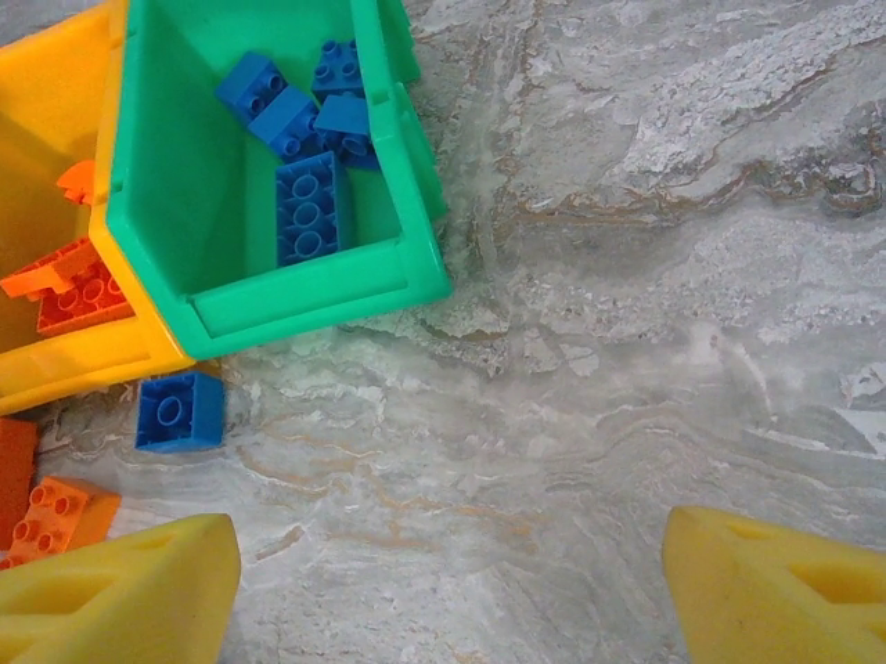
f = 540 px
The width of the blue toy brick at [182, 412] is 1.5 inches.
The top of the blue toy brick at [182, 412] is 0.9 inches above the tabletop.
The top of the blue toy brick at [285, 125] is 1.4 inches above the tabletop.
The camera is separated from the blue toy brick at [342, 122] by 9.9 inches.
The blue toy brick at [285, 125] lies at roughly 10.3 inches from the camera.
